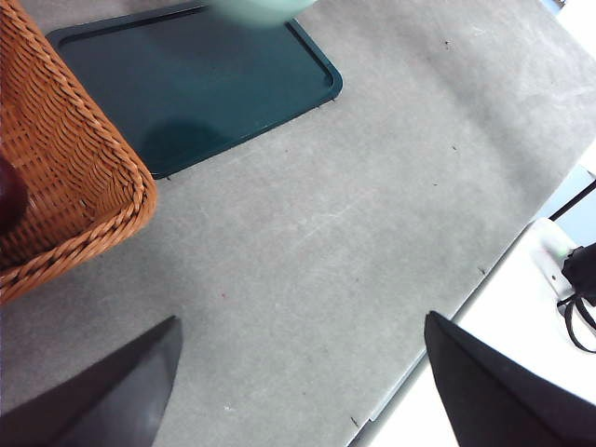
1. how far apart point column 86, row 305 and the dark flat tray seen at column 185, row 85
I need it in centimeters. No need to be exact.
~22 centimeters
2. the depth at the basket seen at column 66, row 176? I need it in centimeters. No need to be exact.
~31 centimeters
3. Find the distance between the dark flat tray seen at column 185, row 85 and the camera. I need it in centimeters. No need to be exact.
~40 centimeters
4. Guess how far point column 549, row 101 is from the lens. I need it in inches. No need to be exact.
~26 inches
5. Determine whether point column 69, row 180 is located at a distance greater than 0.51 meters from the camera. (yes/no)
no
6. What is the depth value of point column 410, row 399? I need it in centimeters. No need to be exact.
~36 centimeters
